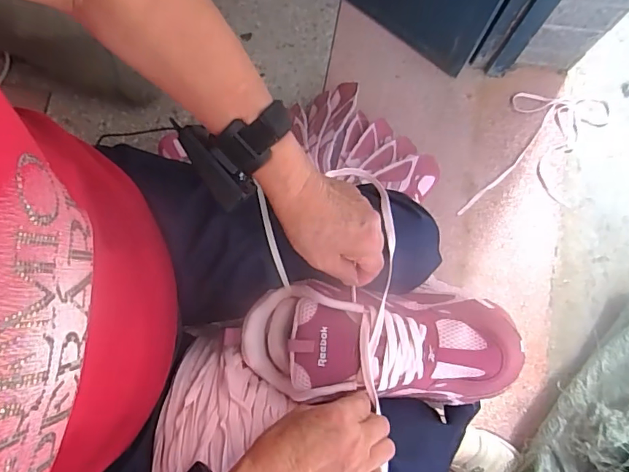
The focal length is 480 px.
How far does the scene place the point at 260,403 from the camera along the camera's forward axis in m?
0.423

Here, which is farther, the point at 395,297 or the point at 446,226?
the point at 446,226

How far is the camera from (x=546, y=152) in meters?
0.998

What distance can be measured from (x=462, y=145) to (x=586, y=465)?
603 millimetres

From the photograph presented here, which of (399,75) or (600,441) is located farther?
(399,75)

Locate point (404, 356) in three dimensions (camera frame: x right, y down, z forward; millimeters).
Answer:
(81, 108, 428)

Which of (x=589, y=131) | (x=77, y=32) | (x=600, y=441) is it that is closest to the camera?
(x=600, y=441)

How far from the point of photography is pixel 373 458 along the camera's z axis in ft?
1.220

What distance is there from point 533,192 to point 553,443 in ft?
1.552

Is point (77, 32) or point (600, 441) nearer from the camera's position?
point (600, 441)

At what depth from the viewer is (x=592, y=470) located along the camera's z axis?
74.3 cm

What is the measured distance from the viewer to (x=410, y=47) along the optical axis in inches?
39.81

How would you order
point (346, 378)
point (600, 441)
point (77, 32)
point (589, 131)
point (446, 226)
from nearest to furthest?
point (346, 378), point (600, 441), point (77, 32), point (446, 226), point (589, 131)

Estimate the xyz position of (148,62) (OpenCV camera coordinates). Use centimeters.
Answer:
(-10.7, -11.2, 31.5)

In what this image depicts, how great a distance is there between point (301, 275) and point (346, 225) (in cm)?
11.0

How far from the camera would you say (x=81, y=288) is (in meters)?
0.243

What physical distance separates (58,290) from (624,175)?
3.851ft

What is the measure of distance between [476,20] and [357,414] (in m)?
0.731

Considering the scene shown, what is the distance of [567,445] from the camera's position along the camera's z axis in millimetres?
747

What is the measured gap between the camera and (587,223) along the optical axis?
3.336ft

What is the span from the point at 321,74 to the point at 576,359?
0.769 m

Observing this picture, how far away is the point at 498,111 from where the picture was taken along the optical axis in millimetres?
1012

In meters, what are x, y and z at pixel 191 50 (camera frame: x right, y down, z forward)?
(-0.075, -0.112, 0.295)
